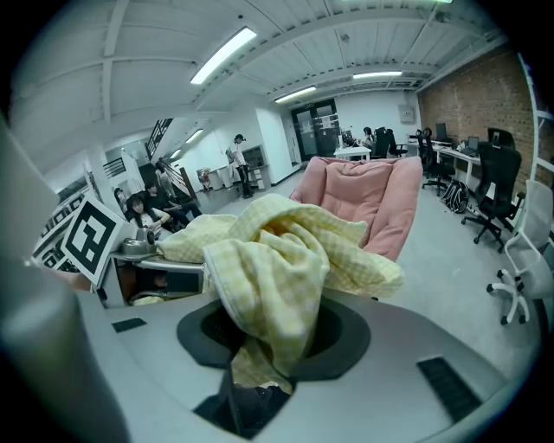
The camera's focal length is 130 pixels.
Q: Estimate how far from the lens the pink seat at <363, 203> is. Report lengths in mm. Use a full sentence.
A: The range from the camera to the pink seat at <363, 203> is 562 millimetres.
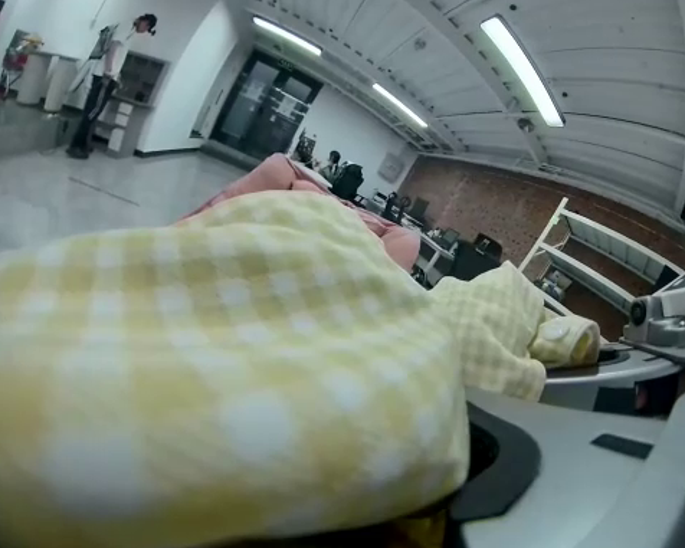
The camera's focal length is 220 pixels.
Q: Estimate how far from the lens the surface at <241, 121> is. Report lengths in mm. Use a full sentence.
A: The range from the camera to the surface at <241, 121> is 4248 millimetres.
